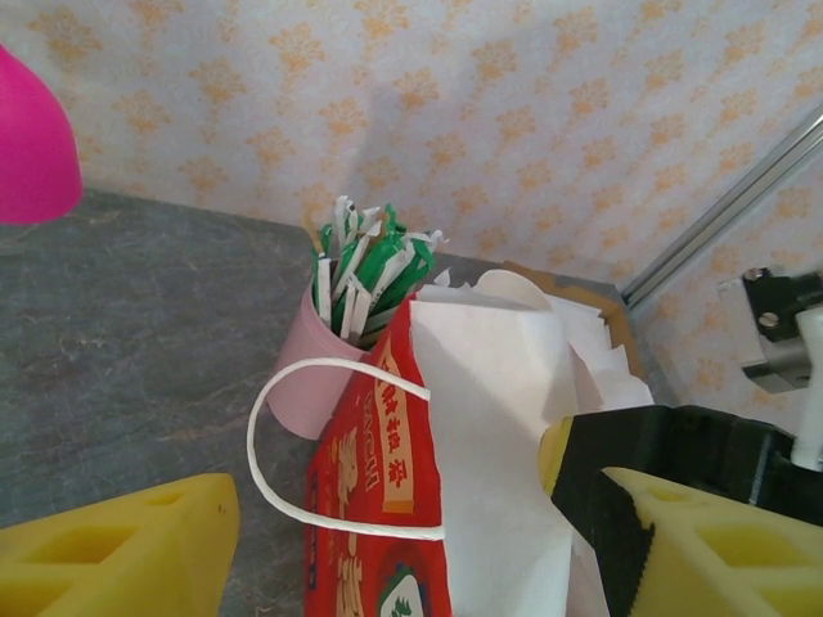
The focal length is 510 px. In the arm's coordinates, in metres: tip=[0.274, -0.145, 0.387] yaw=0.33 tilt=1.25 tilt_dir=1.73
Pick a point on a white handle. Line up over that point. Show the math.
White handle: at (301, 514)
Spot straight below the gripper: below the picture
Gap right in the picture ~ 0.012 m
Gap up in the picture ~ 0.048 m
Picture right, in the arm's axes = (cos(yaw), sin(yaw)) = (cos(0.33), sin(0.33)) = (0.946, 0.324)
Picture up, in the arm's axes = (-sin(yaw), cos(yaw)) = (-0.324, 0.946)
Move = gap right * picture right + gap up * picture up = 0.012 * (0.946, 0.324) + 0.048 * (-0.324, 0.946) = (-0.004, 0.049) m
New position = tip + move = (0.274, -0.145) + (-0.004, 0.049) = (0.270, -0.096) m
Distance to move = sqrt((-0.004)**2 + 0.049**2) = 0.049 m
Lined up before moving (within 0.02 m)? 0.049 >= 0.02, so no
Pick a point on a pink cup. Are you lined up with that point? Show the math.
Pink cup: at (304, 399)
Spot straight below the gripper: below the picture
Gap right in the picture ~ 0.040 m
Gap up in the picture ~ 0.218 m
Picture right, in the arm's axes = (cos(yaw), sin(yaw)) = (cos(0.33), sin(0.33)) = (0.946, 0.324)
Picture up, in the arm's axes = (-sin(yaw), cos(yaw)) = (-0.324, 0.946)
Move = gap right * picture right + gap up * picture up = 0.040 * (0.946, 0.324) + 0.218 * (-0.324, 0.946) = (-0.033, 0.219) m
New position = tip + move = (0.274, -0.145) + (-0.033, 0.219) = (0.241, 0.074) m
Distance to move = sqrt((-0.033)**2 + 0.219**2) = 0.221 m
Lined up (within 0.02 m)? 0.221 >= 0.02, so no
